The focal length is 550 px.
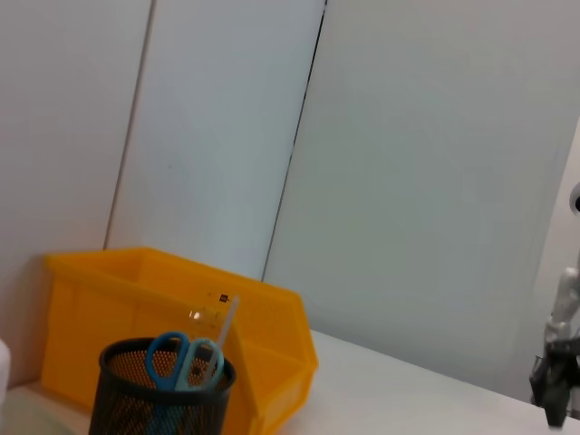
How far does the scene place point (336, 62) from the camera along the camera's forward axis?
33.82 inches

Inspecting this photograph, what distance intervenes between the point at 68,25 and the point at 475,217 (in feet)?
2.00

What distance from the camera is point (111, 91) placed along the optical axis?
1.618ft

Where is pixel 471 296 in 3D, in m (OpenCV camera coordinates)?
(0.280, 0.114, 0.826)

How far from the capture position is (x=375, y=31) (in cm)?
83.5

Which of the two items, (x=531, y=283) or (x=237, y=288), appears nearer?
(x=237, y=288)

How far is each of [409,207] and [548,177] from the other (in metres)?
0.20

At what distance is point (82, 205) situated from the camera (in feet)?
1.65

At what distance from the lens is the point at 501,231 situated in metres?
0.81

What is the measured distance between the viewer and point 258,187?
2.698 ft

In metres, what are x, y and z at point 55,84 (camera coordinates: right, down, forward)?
(-0.179, -0.107, 0.439)

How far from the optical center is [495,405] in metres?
0.71

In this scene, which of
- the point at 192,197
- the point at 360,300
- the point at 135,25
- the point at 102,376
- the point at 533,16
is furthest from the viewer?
the point at 360,300

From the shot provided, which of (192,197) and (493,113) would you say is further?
(493,113)

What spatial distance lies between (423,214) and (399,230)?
0.146ft

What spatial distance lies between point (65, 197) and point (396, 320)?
1.825 ft

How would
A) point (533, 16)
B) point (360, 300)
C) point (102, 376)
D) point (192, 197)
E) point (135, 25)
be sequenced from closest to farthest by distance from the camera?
point (102, 376) < point (135, 25) < point (192, 197) < point (533, 16) < point (360, 300)

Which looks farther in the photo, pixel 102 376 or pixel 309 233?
pixel 309 233

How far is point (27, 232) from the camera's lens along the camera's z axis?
0.45 metres

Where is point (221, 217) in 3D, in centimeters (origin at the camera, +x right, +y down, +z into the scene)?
(-8.4, -0.4, 74.2)

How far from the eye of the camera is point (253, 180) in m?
0.80

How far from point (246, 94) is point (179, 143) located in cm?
14.3

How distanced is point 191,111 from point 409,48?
1.249ft
